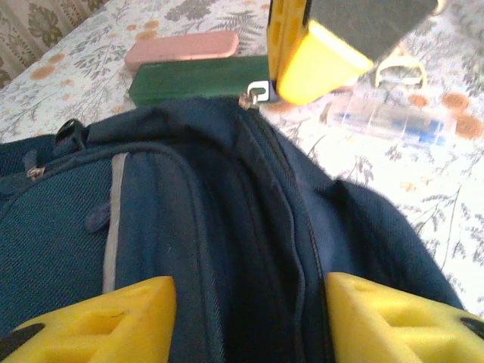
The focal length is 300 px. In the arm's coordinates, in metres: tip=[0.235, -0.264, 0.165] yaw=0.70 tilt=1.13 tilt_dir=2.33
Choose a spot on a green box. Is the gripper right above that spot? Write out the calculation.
Green box: pixel (201, 79)
Where the gripper would land: (278, 358)
Gap right in the picture: about -0.071 m
Gap up in the picture: about 0.307 m
Picture right, in the arm's axes = (cos(yaw), sin(yaw)) = (cos(0.70), sin(0.70)) = (0.765, 0.644)
Picture up, in the arm's axes = (-sin(yaw), cos(yaw)) = (-0.644, 0.765)
Move = gap right * picture right + gap up * picture up = -0.071 * (0.765, 0.644) + 0.307 * (-0.644, 0.765) = (-0.252, 0.189) m
New position = tip + move = (0.235, -0.264) + (-0.252, 0.189) = (-0.017, -0.075) m
Distance to move = sqrt((-0.252)^2 + 0.189^2) = 0.315 m
Lined up (within 0.02 m)? 0.315 >= 0.02, so no
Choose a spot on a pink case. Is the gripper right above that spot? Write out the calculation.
Pink case: pixel (181, 51)
Where the gripper would land: (278, 358)
Gap right in the picture: about -0.102 m
Gap up in the picture: about 0.372 m
Picture right, in the arm's axes = (cos(yaw), sin(yaw)) = (cos(0.70), sin(0.70)) = (0.765, 0.644)
Picture up, in the arm's axes = (-sin(yaw), cos(yaw)) = (-0.644, 0.765)
Move = gap right * picture right + gap up * picture up = -0.102 * (0.765, 0.644) + 0.372 * (-0.644, 0.765) = (-0.318, 0.219) m
New position = tip + move = (0.235, -0.264) + (-0.318, 0.219) = (-0.083, -0.045) m
Distance to move = sqrt((-0.318)^2 + 0.219^2) = 0.386 m
Lined up (within 0.02 m)? 0.386 >= 0.02, so no
